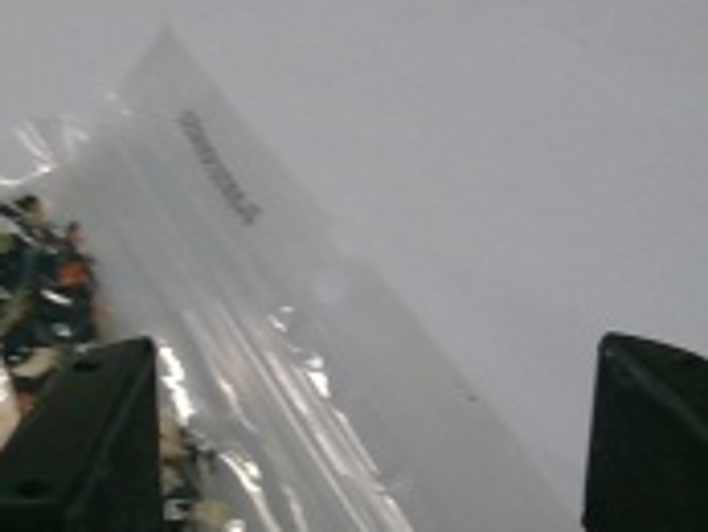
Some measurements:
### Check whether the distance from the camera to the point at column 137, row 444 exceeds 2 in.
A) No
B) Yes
B) Yes

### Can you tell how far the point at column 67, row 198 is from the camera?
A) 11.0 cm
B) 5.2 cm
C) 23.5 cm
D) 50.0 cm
C) 23.5 cm

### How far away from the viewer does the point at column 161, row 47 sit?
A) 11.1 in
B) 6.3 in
A) 11.1 in

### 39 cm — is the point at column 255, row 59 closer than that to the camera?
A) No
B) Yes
B) Yes

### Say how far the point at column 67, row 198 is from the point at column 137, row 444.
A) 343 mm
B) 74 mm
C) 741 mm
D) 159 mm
D) 159 mm

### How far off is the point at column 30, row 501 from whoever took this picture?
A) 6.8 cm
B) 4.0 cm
A) 6.8 cm

